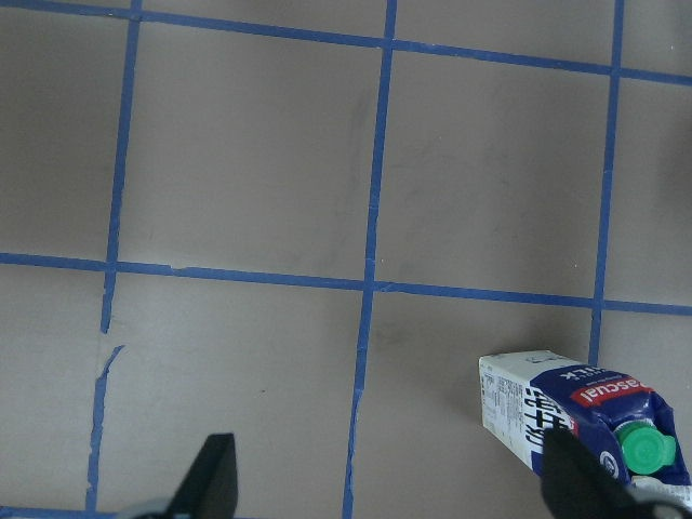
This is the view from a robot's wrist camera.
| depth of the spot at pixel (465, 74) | 498 mm. |
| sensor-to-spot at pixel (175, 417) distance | 479 mm. |
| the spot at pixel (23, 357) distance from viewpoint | 467 mm. |
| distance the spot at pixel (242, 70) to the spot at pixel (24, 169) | 222 mm. |
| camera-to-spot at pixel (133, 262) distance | 474 mm. |
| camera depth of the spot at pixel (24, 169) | 464 mm. |
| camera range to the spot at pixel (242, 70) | 480 mm. |
